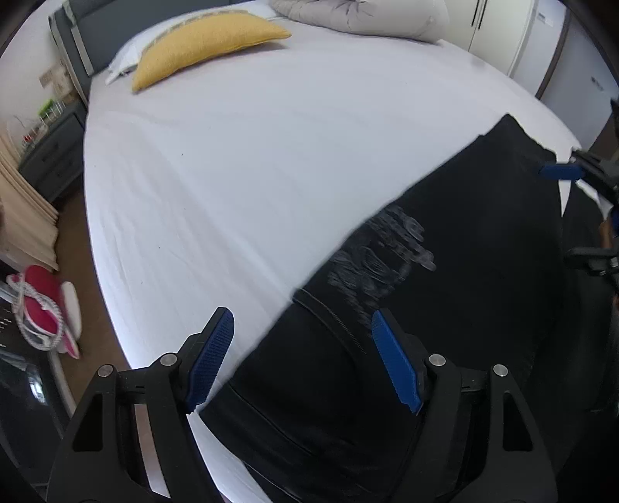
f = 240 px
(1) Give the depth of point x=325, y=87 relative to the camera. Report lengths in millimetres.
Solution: about 313 millimetres
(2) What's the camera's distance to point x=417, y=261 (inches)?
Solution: about 7.1 inches
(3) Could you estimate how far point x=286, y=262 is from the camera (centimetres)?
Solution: about 18.1 centimetres
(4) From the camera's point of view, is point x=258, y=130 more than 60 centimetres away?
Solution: no
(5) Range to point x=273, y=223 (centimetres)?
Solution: about 19.7 centimetres
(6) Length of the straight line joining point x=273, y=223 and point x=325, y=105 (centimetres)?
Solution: about 20.3 centimetres
